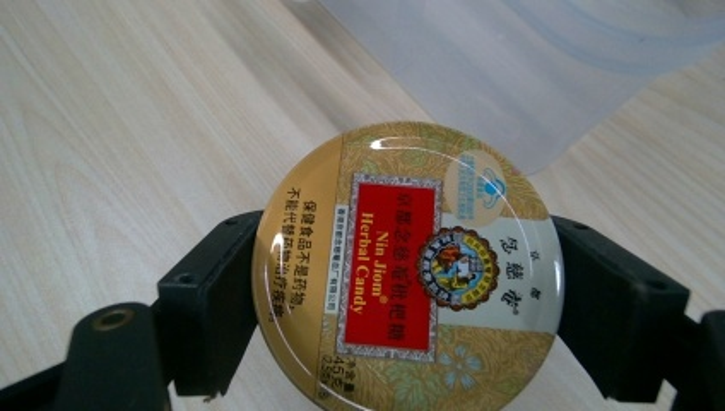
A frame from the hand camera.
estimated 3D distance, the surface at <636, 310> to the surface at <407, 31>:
8.0 inches
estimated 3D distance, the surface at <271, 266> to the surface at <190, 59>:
7.5 inches
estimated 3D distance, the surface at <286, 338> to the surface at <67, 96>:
8.6 inches
